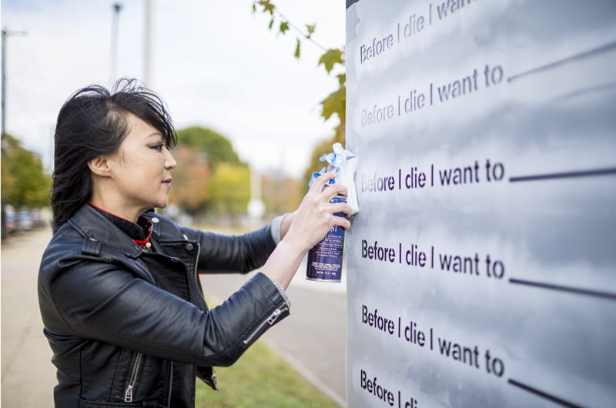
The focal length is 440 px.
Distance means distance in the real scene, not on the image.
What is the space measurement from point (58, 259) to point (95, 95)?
66 cm

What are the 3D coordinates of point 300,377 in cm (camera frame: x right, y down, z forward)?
(-8, 198, 496)

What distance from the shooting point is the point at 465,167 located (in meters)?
1.08

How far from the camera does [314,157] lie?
40.6m

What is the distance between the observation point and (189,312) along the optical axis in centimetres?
132

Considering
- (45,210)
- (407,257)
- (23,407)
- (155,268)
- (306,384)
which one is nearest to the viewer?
(407,257)

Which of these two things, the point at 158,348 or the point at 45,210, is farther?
the point at 45,210

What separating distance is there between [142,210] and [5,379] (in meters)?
3.64

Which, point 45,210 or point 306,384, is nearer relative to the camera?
point 306,384

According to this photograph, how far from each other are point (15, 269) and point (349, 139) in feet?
34.2

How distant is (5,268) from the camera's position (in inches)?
367

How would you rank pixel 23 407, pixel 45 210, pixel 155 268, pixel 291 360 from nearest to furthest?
pixel 155 268 < pixel 23 407 < pixel 291 360 < pixel 45 210

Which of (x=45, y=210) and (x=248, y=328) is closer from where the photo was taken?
(x=248, y=328)

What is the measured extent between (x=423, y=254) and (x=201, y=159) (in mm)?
57936

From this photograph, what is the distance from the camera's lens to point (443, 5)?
3.82 feet

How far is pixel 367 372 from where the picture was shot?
1503mm

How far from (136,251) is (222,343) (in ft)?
1.73

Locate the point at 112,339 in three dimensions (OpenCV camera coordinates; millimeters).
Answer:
(-603, 416, 1341)

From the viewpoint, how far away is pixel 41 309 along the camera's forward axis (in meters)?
1.50

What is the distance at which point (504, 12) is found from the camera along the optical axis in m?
0.97

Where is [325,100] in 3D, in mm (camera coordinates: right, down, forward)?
(89, -530, 2232)

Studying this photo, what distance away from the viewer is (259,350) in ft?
19.0

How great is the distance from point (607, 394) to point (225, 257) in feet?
5.55
